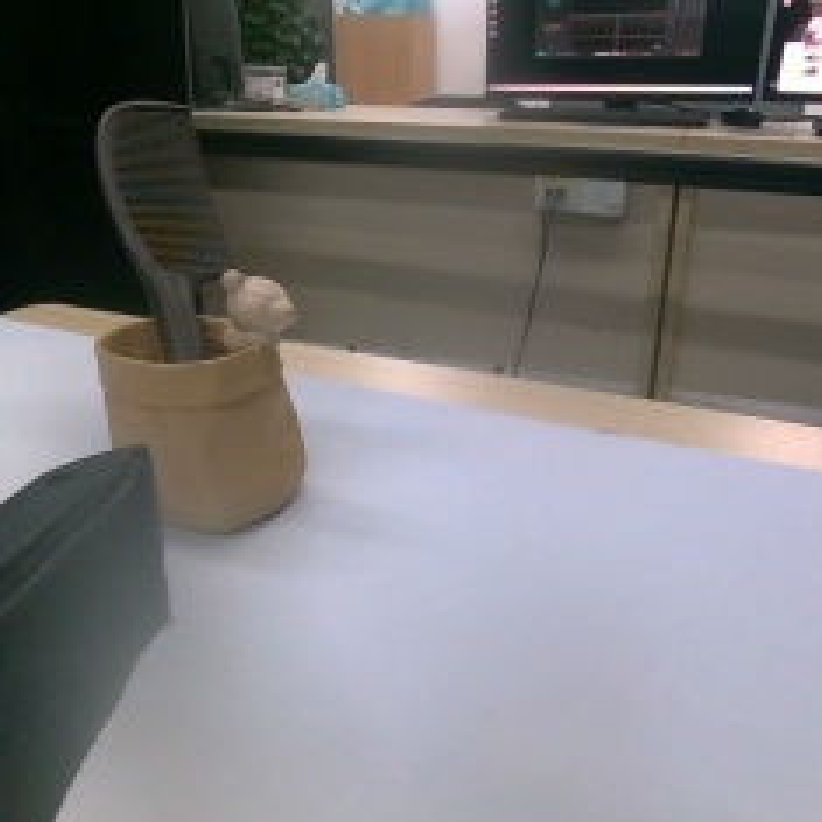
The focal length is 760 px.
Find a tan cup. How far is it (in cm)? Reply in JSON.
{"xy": [208, 411], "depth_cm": 30.5}
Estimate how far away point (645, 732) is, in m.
0.232
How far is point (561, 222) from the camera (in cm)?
148.9
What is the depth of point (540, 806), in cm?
20.9
